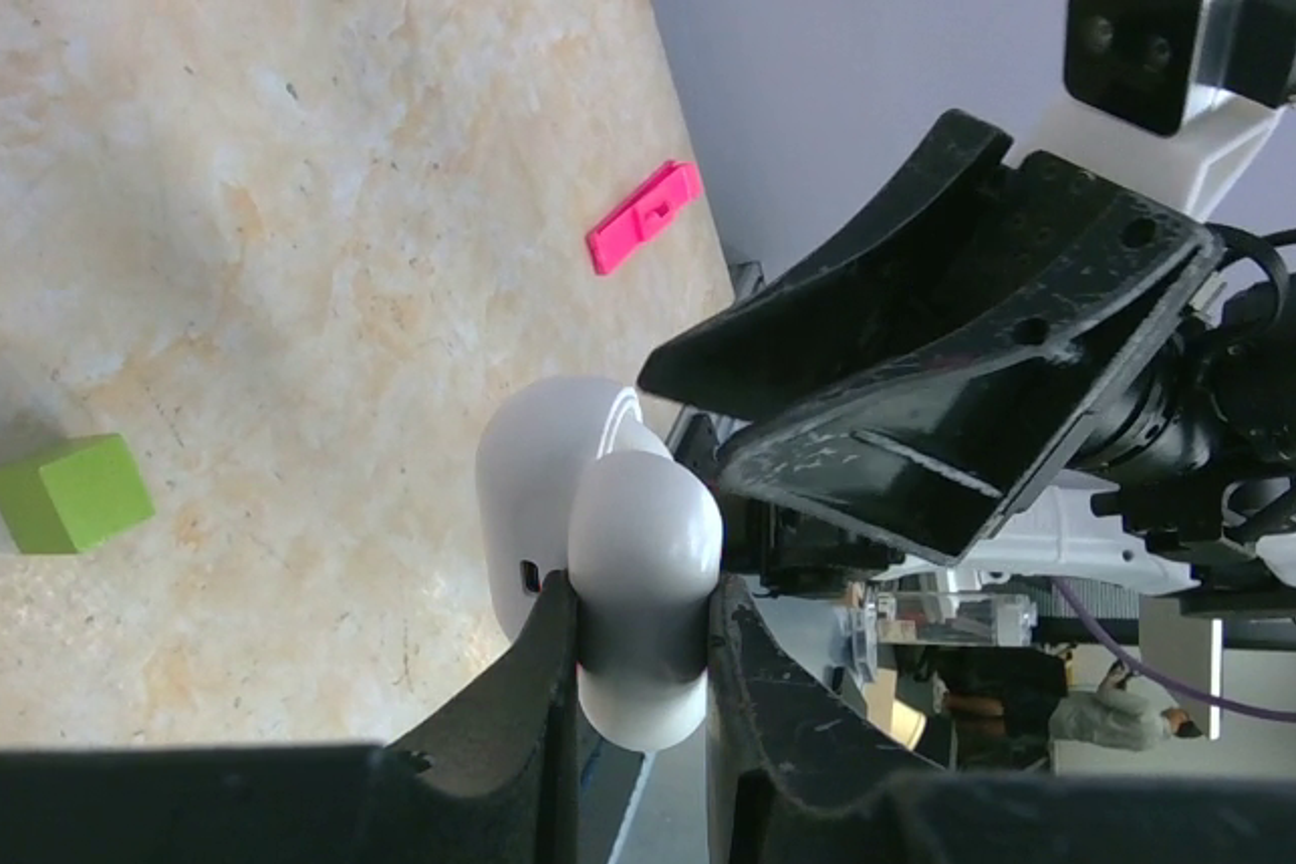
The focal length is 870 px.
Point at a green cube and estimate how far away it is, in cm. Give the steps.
Location: (71, 498)
Opposite edges: (52, 448), (88, 549)
Size in pixels = √((88 - 52)² + (549 - 448)²) = 107 px
Actual size ≈ 2.8 cm
Depth = focal length · actual size / size in pixels = 870 · 2.8 / 107 = 22.8 cm
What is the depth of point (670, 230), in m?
0.643
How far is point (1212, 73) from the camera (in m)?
0.211
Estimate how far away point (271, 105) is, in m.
0.320
